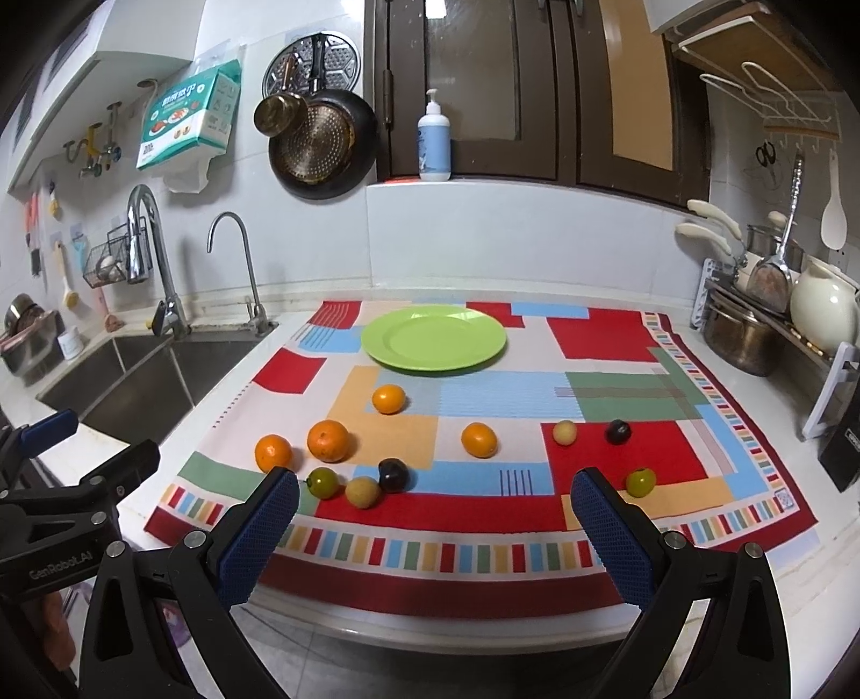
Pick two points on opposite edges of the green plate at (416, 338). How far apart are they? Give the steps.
Actual span: about 21.6 cm
Edges: (361, 341), (505, 335)
Span in the image = sqrt((505 - 361)^2 + (341 - 335)^2) = 144 px
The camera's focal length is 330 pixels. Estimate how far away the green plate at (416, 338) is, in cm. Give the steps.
Depth = focal length * actual span / span in the image = 330 * 21.6 / 144 = 49.5 cm
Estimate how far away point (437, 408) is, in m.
0.373
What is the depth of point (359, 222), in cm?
57.5
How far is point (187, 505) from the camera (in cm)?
23.5
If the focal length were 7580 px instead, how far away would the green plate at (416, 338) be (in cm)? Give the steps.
Depth = focal length * actual span / span in the image = 7580 * 21.6 / 144 = 1137.0 cm
